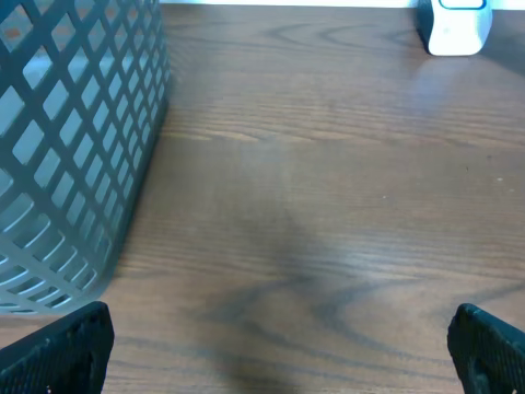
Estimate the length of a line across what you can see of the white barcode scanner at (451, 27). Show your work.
Physical span ≈ 10.3 cm
Edges: (419, 27), (490, 27)
Span in pixels = 490 - 419 = 71 px
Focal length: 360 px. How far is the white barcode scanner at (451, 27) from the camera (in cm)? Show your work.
Distance = focal length × physical span / span in pixels = 360 × 10.3 / 71 = 52.2 cm
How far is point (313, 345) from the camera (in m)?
0.313
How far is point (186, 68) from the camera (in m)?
0.536
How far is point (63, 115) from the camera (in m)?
0.225
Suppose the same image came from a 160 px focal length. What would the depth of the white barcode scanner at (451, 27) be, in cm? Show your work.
Distance = focal length × physical span / span in pixels = 160 × 10.3 / 71 = 23.2 cm
